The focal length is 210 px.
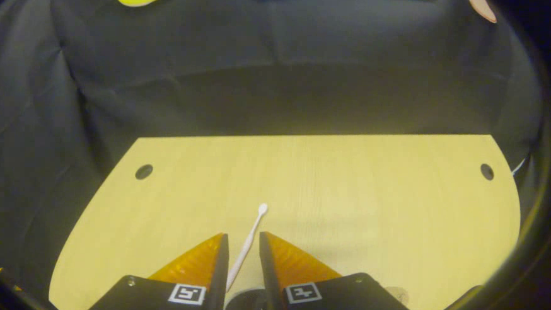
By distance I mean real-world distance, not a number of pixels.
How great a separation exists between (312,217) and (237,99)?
403 mm

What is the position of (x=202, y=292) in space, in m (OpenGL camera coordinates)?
(-0.028, -0.066, -0.065)

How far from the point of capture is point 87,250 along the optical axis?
0.278 metres

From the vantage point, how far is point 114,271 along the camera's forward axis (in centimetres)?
24.5

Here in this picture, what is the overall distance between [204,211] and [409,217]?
387 mm

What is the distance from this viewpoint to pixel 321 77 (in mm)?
465

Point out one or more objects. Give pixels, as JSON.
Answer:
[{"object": "toothbrush", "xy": [246, 247]}]

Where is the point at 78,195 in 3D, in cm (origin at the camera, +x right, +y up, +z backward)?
(-85.4, -19.7, -58.3)

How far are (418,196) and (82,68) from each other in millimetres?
1006

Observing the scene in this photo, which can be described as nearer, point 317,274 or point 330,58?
point 317,274

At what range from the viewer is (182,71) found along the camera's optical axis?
0.500 meters

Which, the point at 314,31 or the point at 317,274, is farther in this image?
the point at 314,31

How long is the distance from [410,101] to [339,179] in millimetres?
322

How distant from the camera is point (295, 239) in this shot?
0.312 m

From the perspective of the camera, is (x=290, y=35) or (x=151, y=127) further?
(x=151, y=127)

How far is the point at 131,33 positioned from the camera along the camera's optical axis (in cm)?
39.4

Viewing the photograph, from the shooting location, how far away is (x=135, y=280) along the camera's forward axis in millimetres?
61

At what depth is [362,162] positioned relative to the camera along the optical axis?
0.427 meters
